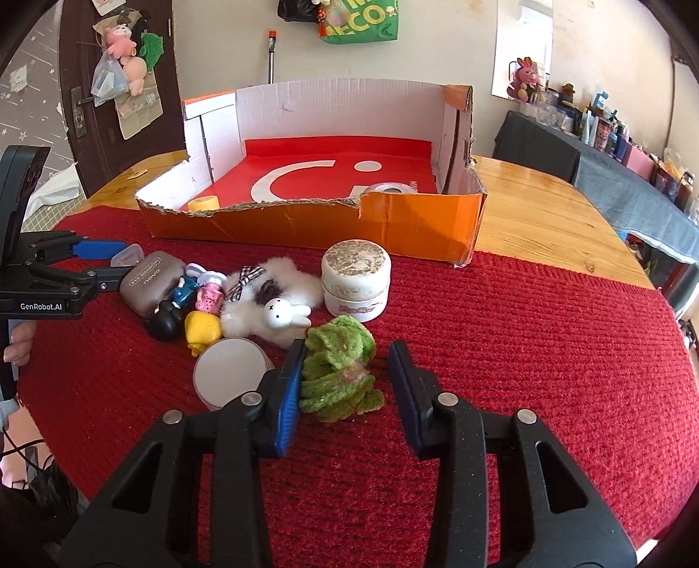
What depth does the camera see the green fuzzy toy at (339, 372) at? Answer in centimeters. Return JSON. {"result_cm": 9.7}
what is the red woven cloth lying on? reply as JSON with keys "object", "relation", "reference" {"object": "red woven cloth", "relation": "on", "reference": "wooden table"}
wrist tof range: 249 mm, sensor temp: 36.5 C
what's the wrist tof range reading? 249 mm
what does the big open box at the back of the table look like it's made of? It looks like it's made of cardboard.
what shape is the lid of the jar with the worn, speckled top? round and flat
